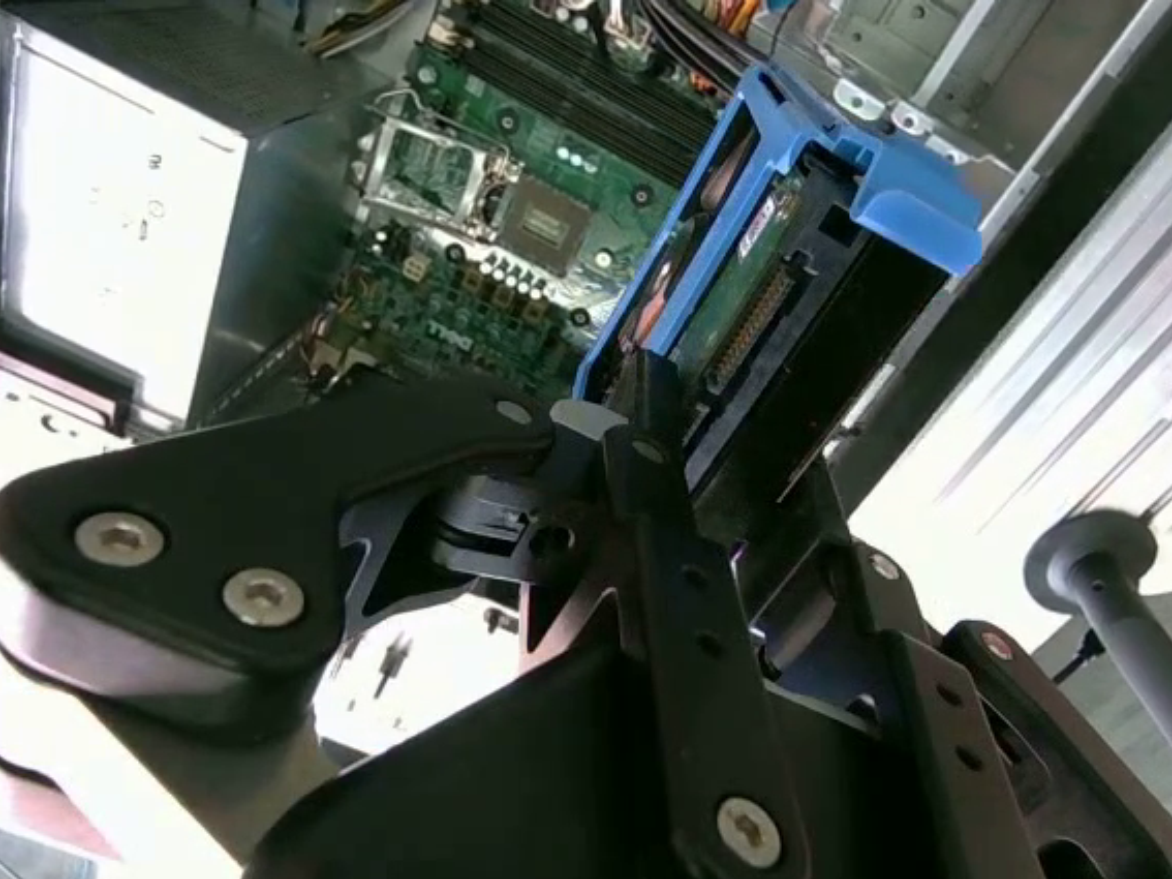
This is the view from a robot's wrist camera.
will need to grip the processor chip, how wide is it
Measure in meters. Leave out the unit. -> 0.040
